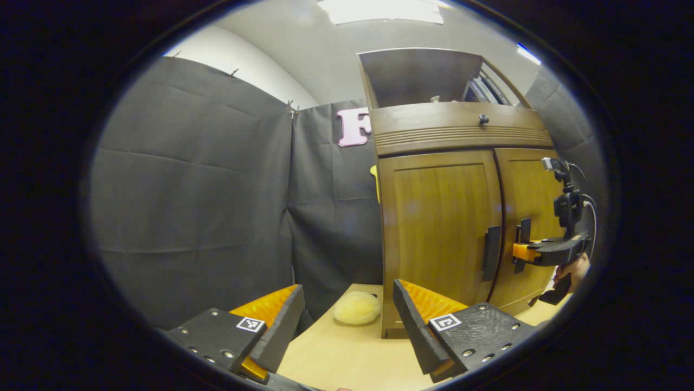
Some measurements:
Query: Range to the spot at pixel (400, 253)?
(A) 30.6 cm
(B) 15.5 cm
(C) 21.8 cm
Result: A
Query: Give the depth of the spot at pixel (486, 162) relative to the camera.
(A) 10.3 cm
(B) 26.2 cm
(C) 41.9 cm
(D) 16.4 cm
Result: B
Query: how far apart the spot at pixel (284, 303) and the spot at pixel (431, 237)
(A) 119.4 cm
(B) 28.3 cm
(C) 58.1 cm
Result: B
Query: How far from the camera would you say the spot at pixel (431, 237) is?
(A) 50.2 cm
(B) 16.9 cm
(C) 86.5 cm
(D) 29.1 cm
Result: D
Query: Please report the distance between the lens and the spot at pixel (470, 188).
(A) 40.2 cm
(B) 18.6 cm
(C) 12.6 cm
(D) 27.3 cm
Result: D
Query: Could you estimate how far the spot at pixel (436, 250) is from the camera?
(A) 6.5 cm
(B) 28.7 cm
(C) 3.1 cm
(D) 13.7 cm
Result: B
Query: Estimate the camera's range to the spot at pixel (418, 260).
(A) 50.9 cm
(B) 29.5 cm
Result: B
Query: What distance is there between the spot at pixel (418, 260) and the spot at pixel (470, 188)?
(A) 9.9 cm
(B) 18.8 cm
Result: B
